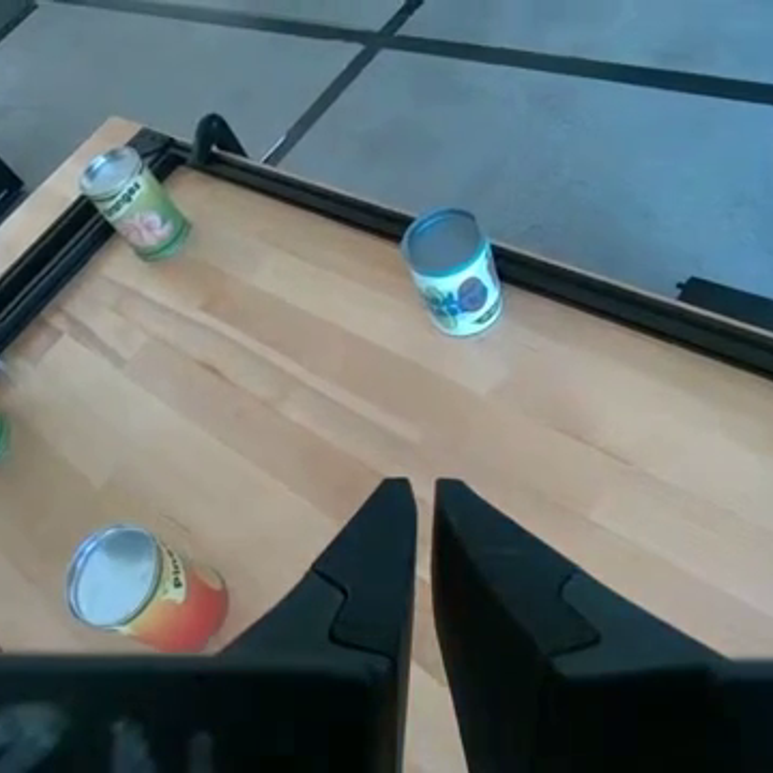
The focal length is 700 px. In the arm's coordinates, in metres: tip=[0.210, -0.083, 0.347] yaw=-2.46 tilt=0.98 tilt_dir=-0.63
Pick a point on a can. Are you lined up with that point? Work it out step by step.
Can: at (151, 598)
Going straight down, the gripper lands at: (607, 738)
Error right in the picture ≈ -0.253 m
Error up in the picture ≈ 0.079 m
Picture right, in the arm's axes = (cos(yaw), sin(yaw)) = (cos(-2.46), sin(-2.46)) = (-0.777, -0.630)
Picture up, in the arm's axes = (-sin(yaw), cos(yaw)) = (0.630, -0.777)
Move = error right × picture right + error up × picture up = -0.253 × (-0.777, -0.630) + 0.079 × (0.630, -0.777) = (0.246, 0.098) m
Goal = tip + move = (0.210, -0.083) + (0.246, 0.098) = (0.456, 0.015) m
Length of the move = √(0.246² + 0.098²) = 0.265 m
Lined up (within 0.02 m)? 0.265 ≥ 0.02, so no
